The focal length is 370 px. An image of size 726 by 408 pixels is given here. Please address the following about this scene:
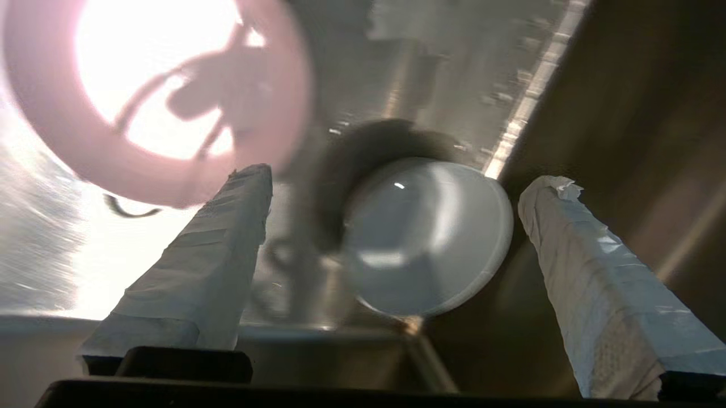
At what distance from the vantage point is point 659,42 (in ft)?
0.727

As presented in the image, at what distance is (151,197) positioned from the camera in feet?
0.717

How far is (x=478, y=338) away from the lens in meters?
0.324

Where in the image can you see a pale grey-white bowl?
(430, 237)

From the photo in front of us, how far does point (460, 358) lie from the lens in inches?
13.06

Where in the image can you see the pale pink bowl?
[159,96]
